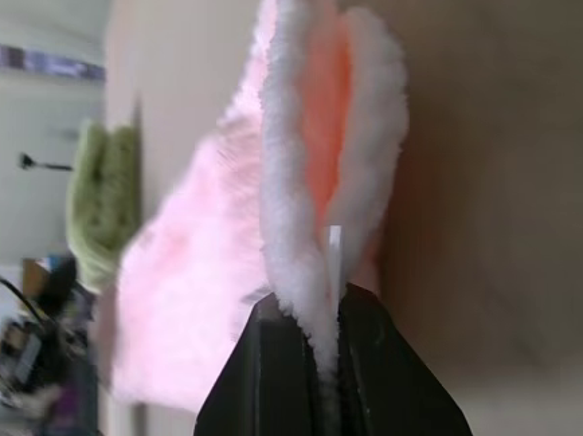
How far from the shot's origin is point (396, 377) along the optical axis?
6.5 cm

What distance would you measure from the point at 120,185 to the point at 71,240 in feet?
0.240

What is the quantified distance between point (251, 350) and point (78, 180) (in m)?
0.490

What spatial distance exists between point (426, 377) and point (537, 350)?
4.0 centimetres

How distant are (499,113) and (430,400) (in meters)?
0.064

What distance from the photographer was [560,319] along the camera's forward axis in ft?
0.304

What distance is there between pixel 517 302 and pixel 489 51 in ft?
0.163

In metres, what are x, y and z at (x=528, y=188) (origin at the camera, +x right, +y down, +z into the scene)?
(0.043, -0.005, 0.100)

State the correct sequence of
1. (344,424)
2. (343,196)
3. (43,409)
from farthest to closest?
(43,409) → (343,196) → (344,424)

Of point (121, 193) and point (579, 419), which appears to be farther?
point (121, 193)

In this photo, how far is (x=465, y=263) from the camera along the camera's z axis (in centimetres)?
11.1

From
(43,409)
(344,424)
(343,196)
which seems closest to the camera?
(344,424)

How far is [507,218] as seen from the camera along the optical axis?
0.103 metres

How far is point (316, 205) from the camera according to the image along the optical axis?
8.4 centimetres

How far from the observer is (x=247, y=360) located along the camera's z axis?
67 millimetres

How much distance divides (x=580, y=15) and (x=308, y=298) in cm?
6.8

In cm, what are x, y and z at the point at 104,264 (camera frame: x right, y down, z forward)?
(-17.5, 4.4, 48.3)

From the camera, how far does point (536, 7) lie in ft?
0.337

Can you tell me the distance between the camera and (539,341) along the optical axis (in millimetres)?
96

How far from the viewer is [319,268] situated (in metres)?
0.076

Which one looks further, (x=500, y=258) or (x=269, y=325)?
(x=500, y=258)

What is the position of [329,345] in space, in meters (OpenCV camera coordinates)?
(0.005, 0.017, 0.071)
